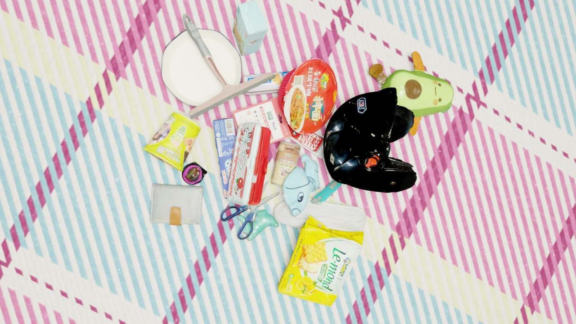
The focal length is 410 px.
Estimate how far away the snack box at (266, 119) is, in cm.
109.1
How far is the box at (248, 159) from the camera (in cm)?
100.8
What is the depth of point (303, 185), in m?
1.04
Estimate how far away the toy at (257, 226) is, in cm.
109.8
